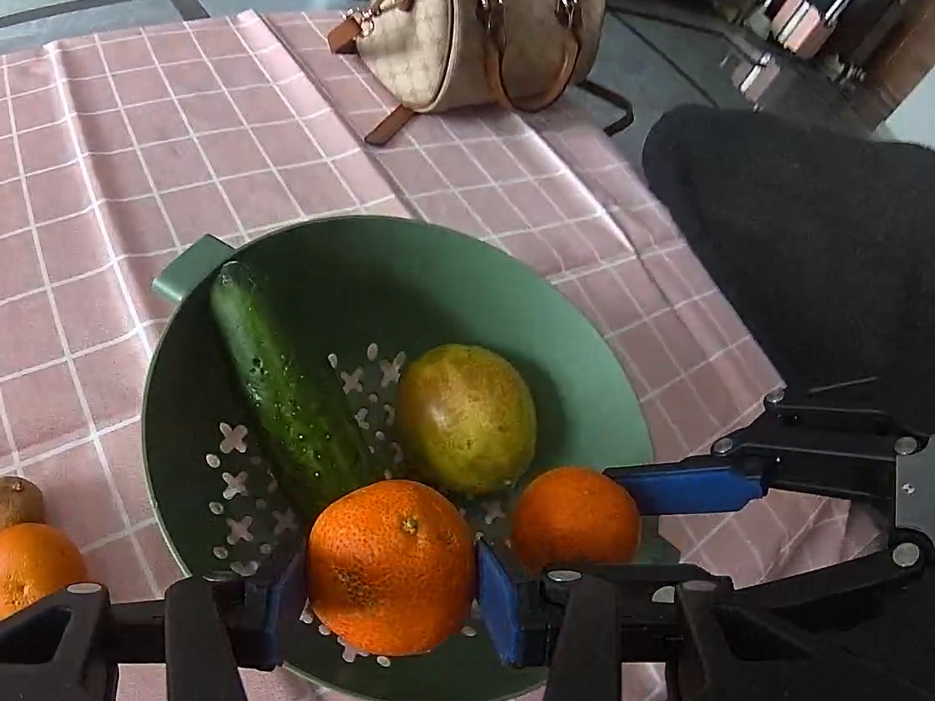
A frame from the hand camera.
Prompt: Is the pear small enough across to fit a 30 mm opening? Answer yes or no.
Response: No

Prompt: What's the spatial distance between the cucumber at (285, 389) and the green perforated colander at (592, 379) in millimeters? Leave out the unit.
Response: 135

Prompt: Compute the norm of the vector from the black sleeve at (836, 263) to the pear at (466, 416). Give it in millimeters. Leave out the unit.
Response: 327

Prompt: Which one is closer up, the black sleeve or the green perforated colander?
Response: green perforated colander

